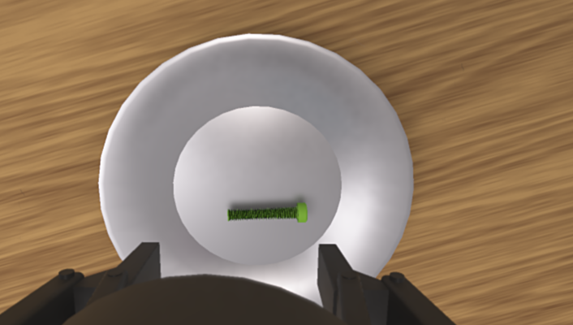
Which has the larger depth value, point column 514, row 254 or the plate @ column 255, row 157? Point column 514, row 254
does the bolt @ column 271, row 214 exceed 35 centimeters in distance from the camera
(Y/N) N
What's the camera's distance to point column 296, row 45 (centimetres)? 21.4 centimeters
